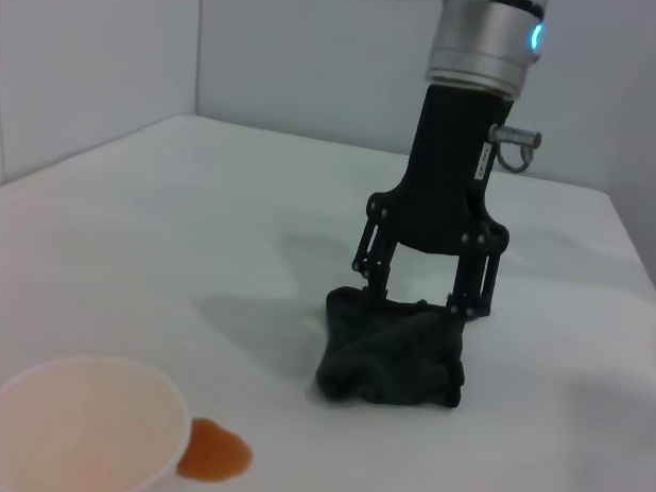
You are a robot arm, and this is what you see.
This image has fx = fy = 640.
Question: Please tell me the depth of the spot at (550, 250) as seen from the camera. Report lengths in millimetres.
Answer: About 634 mm.

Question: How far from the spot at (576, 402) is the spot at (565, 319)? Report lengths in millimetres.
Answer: ~112 mm

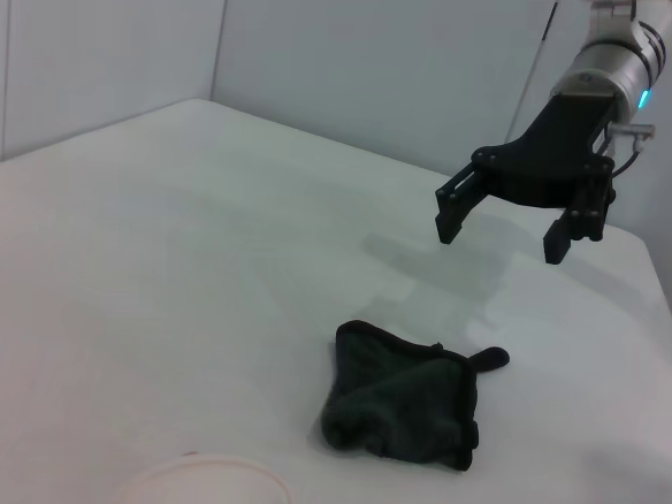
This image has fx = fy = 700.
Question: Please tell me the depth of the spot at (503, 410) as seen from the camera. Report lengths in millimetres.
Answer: About 455 mm.

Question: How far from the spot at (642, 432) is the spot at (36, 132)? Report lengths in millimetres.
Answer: ~549 mm

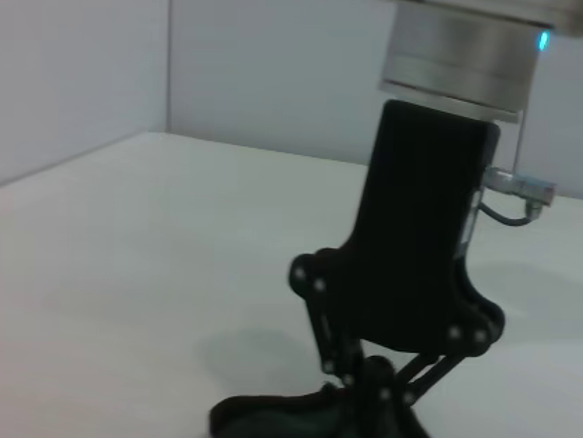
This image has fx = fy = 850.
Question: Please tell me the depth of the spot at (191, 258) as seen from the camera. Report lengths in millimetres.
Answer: About 607 mm.

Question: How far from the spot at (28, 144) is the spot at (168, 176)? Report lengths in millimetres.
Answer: ~126 mm

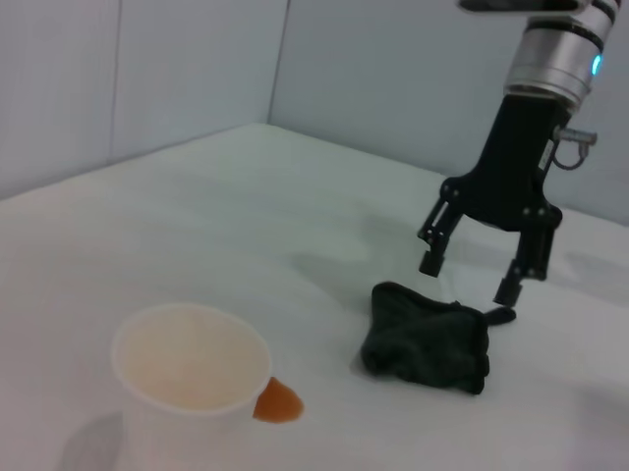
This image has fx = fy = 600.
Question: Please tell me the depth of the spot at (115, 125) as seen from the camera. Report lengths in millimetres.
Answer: About 651 mm.

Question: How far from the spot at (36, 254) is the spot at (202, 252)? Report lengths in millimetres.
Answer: ~130 mm

